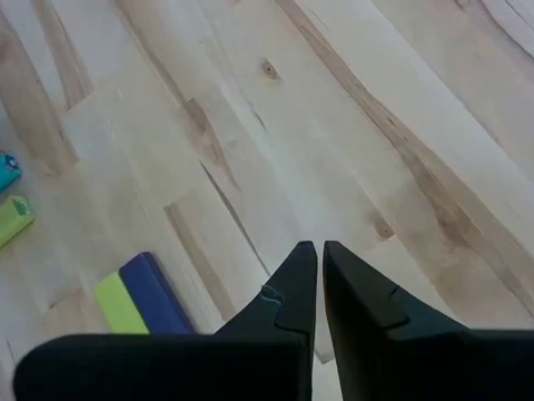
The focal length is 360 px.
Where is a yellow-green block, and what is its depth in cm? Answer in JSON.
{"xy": [122, 316], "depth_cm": 25.6}
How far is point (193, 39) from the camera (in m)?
0.300
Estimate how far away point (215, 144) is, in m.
0.279
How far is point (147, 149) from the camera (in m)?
0.291
